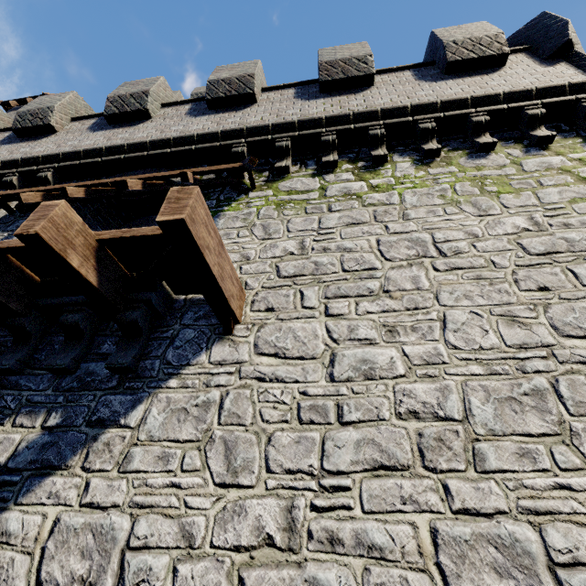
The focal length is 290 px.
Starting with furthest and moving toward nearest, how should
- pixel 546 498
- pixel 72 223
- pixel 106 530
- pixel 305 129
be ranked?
1. pixel 305 129
2. pixel 72 223
3. pixel 106 530
4. pixel 546 498

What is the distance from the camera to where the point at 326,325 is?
3811mm

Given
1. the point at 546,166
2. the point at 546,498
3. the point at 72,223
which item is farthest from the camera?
the point at 546,166

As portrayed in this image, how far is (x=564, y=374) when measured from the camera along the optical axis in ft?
9.96

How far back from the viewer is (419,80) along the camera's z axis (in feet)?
23.3

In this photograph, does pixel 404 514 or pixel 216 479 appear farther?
pixel 216 479

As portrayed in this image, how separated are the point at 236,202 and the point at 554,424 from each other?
5633 millimetres

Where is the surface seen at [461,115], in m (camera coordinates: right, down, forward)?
(3.43, -3.62, 5.98)

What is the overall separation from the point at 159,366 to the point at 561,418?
14.5 ft

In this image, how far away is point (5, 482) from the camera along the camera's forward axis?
3.18 m

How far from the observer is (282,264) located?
15.1 feet

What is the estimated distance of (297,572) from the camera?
2406 mm

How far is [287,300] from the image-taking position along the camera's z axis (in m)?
4.15

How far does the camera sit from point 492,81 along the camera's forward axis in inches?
255

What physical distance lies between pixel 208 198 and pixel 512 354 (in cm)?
573

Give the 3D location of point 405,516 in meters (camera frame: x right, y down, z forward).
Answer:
(0.97, 1.93, 2.53)

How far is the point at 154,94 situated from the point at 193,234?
8.02m

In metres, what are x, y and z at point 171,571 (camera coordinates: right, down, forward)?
(-1.04, 2.40, 2.52)

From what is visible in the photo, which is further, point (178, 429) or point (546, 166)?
point (546, 166)

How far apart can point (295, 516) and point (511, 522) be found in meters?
1.79

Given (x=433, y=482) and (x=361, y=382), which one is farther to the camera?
(x=361, y=382)

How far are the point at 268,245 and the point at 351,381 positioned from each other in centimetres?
263

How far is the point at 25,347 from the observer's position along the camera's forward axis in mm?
4102
